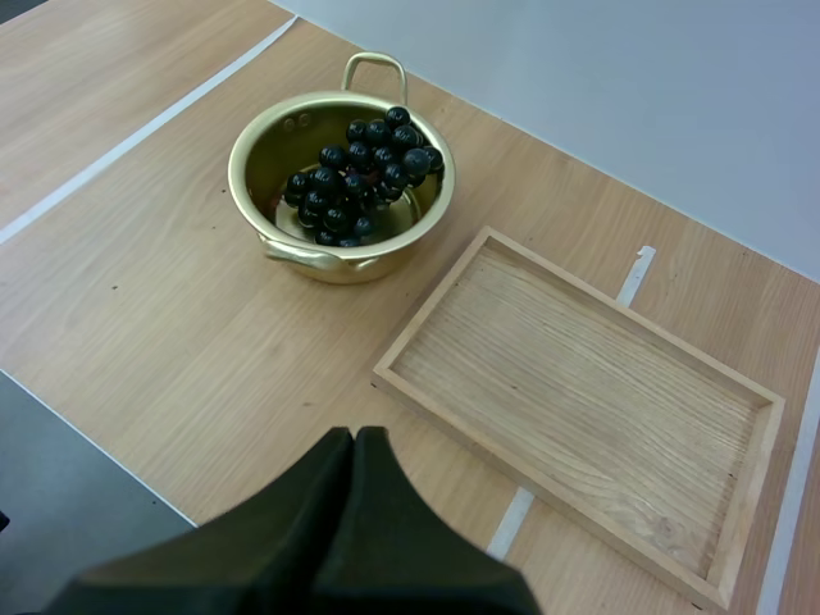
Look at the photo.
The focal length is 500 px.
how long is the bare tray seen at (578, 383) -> 26cm
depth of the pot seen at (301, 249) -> 30cm
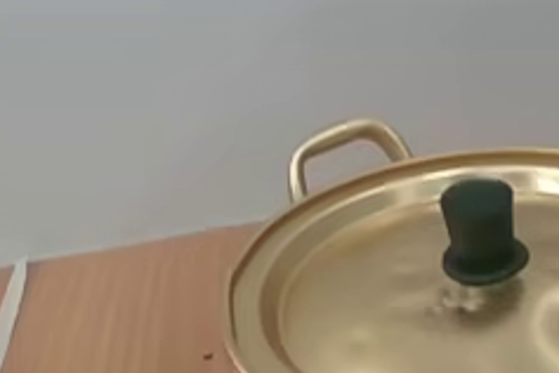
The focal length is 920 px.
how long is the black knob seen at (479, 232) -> 3cm
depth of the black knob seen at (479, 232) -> 28cm
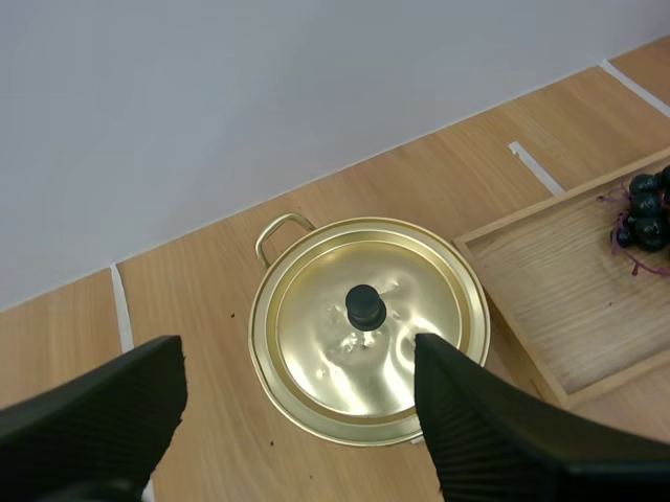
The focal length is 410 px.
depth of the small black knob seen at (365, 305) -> 26cm
